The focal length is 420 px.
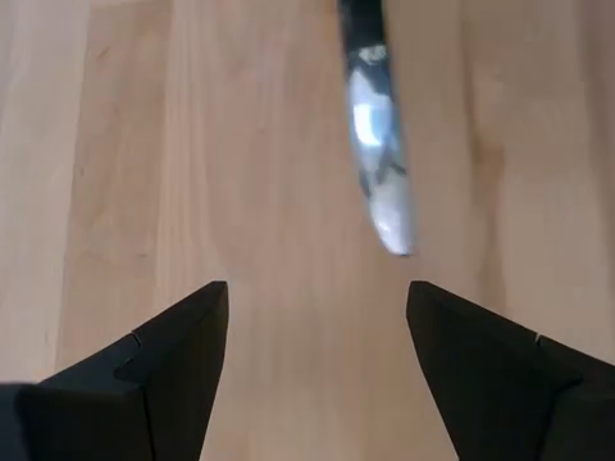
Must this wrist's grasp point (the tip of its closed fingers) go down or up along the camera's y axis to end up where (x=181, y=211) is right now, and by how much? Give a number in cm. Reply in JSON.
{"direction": "up", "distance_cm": 2.9}

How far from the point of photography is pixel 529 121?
17.6 centimetres

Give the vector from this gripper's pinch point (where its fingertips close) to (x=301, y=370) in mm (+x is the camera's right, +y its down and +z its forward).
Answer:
(-5, 37, 58)

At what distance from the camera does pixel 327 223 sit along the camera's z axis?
0.585 feet

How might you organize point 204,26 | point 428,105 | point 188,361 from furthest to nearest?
point 204,26 → point 428,105 → point 188,361

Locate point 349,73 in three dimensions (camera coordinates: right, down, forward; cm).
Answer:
(1.8, -7.1, 19.0)

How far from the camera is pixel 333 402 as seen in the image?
16.4 centimetres

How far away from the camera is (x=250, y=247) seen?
180 millimetres

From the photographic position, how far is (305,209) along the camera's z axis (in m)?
0.180

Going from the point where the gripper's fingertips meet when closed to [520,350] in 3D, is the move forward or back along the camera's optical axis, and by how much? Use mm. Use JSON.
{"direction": "back", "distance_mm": 39}

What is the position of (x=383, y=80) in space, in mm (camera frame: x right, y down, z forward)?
(33, -67, 186)

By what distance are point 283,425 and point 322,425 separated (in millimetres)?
15

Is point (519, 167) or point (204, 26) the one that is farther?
point (204, 26)

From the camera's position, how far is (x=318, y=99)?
0.622ft

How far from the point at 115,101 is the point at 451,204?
16.7 cm

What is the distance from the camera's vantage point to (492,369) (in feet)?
0.243

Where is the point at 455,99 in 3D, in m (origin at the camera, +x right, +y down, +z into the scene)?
(0.063, -0.056, 0.182)

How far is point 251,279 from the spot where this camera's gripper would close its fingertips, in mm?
73

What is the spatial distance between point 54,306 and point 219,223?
0.089 m

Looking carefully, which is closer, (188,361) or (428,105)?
(188,361)

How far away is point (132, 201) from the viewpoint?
192 mm

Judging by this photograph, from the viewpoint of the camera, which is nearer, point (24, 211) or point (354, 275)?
point (354, 275)

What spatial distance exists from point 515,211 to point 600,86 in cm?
6.3

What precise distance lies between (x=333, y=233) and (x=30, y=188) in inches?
6.10

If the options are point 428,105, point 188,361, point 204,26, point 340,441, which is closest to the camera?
point 188,361

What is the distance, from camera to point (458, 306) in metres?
0.090

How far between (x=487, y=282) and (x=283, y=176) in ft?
0.308
